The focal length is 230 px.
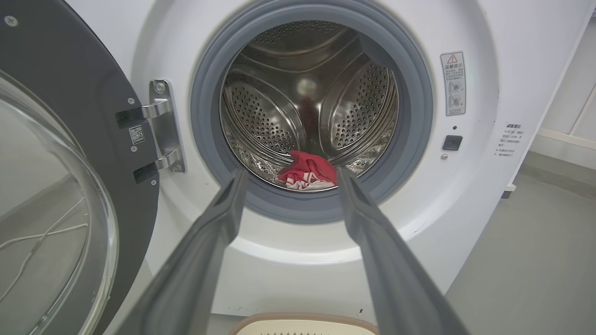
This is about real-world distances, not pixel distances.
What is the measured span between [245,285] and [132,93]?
404 mm

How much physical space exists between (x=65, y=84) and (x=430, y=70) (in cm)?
39.4

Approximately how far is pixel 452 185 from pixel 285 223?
282 millimetres

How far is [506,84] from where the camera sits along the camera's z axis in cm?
26.9

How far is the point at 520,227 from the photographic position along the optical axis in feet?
2.863

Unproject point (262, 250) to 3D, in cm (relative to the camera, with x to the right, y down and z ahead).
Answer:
(-6.4, 17.0, 43.6)

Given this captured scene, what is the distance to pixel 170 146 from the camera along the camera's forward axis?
35.1 centimetres

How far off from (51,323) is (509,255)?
1.117 m

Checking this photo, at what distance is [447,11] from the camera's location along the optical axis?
253mm

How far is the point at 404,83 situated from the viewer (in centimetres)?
30.2

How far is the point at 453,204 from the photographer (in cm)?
35.1

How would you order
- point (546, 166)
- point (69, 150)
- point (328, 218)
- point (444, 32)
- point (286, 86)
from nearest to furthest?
point (69, 150)
point (444, 32)
point (328, 218)
point (286, 86)
point (546, 166)

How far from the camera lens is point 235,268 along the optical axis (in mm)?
449

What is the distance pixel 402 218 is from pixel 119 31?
489 mm

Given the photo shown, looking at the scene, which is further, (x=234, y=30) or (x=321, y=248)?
(x=321, y=248)

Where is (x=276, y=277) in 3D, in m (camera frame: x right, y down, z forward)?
(-0.039, 0.230, 0.454)

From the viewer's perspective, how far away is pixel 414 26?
0.265m

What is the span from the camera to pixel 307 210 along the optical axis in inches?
16.00

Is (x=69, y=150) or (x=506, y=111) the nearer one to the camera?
(x=69, y=150)

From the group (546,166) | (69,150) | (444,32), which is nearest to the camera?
(69,150)

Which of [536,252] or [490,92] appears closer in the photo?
[490,92]

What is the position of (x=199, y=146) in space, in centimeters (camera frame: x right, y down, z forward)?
(-14.8, -2.3, 35.3)

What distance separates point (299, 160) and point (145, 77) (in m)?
0.301
